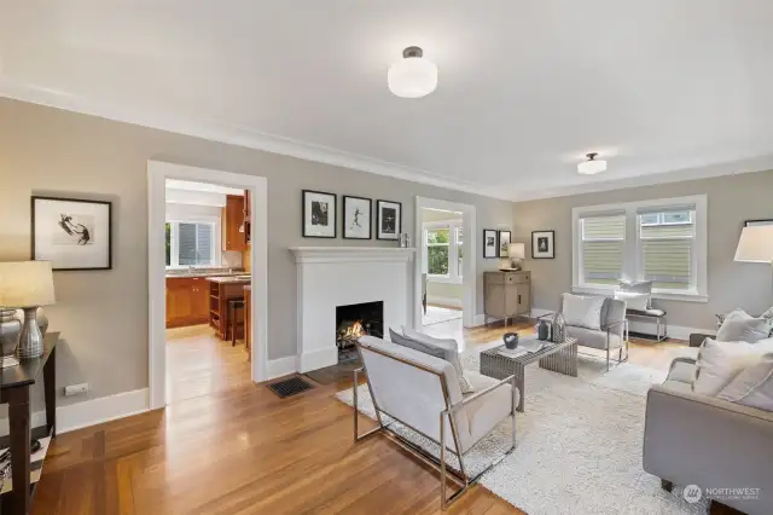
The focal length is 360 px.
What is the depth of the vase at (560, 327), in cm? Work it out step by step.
Opposite edges: (559, 313), (559, 343)
Actual size ~ 30.3 cm
Size in pixels = 343 - 313 = 30 px
Depth = focal length * actual size / size in pixels = 360 * 30.3 / 30 = 363.6 cm
